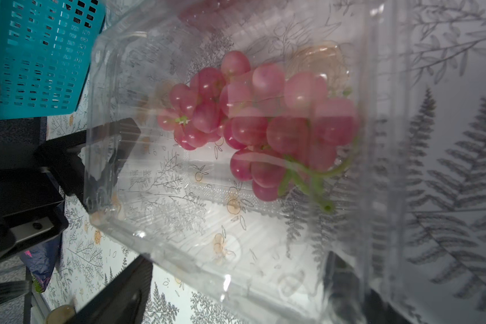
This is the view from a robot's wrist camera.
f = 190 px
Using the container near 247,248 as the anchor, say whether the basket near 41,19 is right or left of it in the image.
left
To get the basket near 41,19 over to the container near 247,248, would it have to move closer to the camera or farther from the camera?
closer
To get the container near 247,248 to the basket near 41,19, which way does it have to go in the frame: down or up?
up
